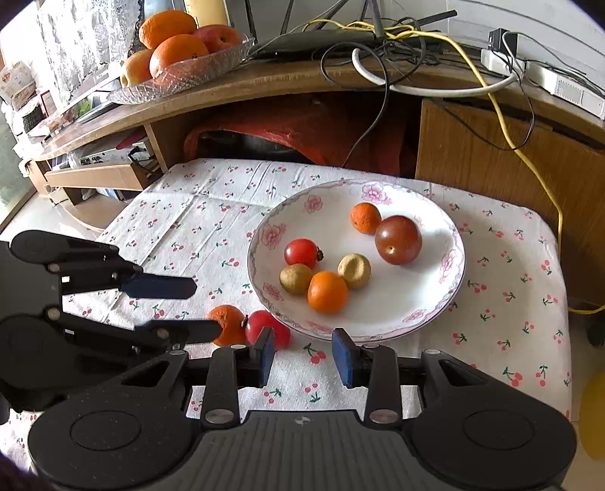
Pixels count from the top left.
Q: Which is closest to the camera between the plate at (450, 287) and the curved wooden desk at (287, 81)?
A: the plate
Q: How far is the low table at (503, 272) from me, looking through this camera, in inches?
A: about 8.4 inches
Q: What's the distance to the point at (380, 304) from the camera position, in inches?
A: about 8.3 inches
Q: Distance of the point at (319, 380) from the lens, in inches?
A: about 7.4 inches
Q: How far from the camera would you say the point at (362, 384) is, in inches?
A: about 3.8 inches
